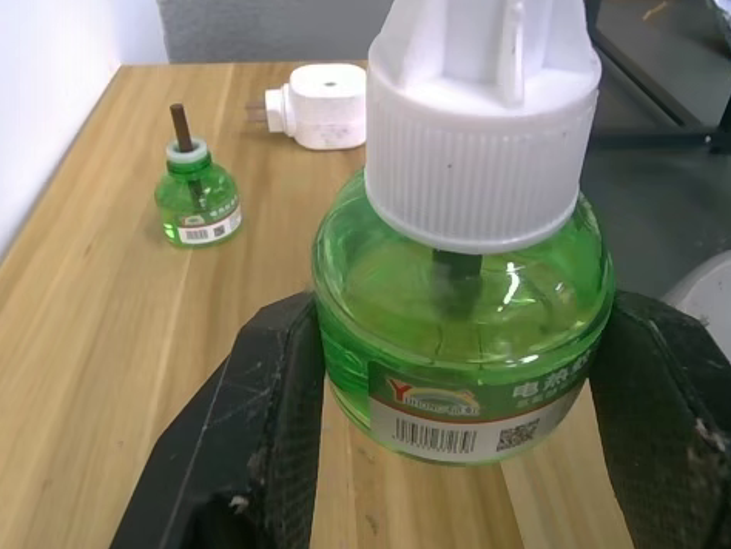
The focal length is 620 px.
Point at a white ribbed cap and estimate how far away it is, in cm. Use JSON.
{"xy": [485, 63], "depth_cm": 6.3}
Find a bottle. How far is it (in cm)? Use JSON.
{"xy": [196, 195], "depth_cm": 31.4}
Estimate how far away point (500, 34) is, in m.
0.062
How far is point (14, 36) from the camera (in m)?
0.354
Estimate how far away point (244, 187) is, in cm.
37.3
